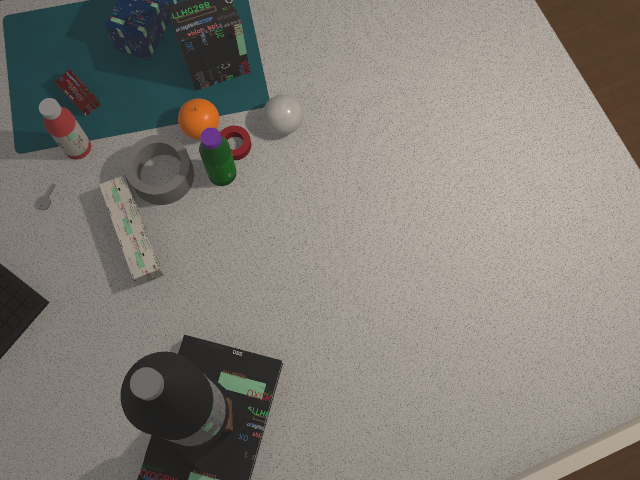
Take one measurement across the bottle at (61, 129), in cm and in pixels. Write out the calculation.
Physical span ≈ 4.3 cm
Endpoints: (53, 136), (75, 120)
Apparent span = √((75 - 53)² + (136 - 120)²) = 27 px
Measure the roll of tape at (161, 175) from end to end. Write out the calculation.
Physical span ≈ 11.5 cm
Endpoints: (143, 138), (175, 201)
Apparent span = √((175 - 143)² + (201 - 138)²) = 71 px
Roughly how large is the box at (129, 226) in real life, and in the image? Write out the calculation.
Physical span ≈ 17.8 cm
Endpoints: (112, 179), (149, 280)
Apparent span = √((149 - 112)² + (280 - 179)²) = 108 px
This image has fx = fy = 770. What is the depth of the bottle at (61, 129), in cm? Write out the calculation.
Distance from the camera = focal length × physical span / apparent span = 770 × 4.3 / 27 = 122.6 cm
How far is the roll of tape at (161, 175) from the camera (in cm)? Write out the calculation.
Distance from the camera = focal length × physical span / apparent span = 770 × 11.5 / 71 = 124.7 cm
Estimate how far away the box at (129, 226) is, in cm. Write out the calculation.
Distance from the camera = focal length × physical span / apparent span = 770 × 17.8 / 108 = 126.9 cm
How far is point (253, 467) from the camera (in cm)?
114.2
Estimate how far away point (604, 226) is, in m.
1.26
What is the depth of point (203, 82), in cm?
132.1
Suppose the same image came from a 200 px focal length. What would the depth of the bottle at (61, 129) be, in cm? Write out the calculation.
Distance from the camera = focal length × physical span / apparent span = 200 × 4.3 / 27 = 31.9 cm
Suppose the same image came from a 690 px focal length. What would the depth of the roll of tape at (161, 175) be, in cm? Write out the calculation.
Distance from the camera = focal length × physical span / apparent span = 690 × 11.5 / 71 = 111.8 cm
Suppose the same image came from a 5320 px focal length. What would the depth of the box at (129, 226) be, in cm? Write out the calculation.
Distance from the camera = focal length × physical span / apparent span = 5320 × 17.8 / 108 = 876.8 cm
